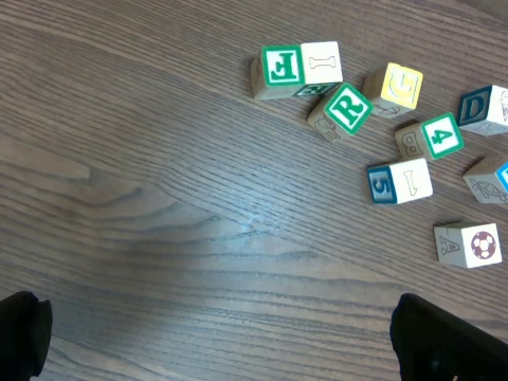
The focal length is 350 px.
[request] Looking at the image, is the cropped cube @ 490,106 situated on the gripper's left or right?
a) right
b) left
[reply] a
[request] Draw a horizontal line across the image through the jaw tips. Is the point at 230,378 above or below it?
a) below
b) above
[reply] a
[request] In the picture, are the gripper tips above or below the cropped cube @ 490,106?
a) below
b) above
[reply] a
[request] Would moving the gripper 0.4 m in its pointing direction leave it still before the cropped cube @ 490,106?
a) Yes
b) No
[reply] b
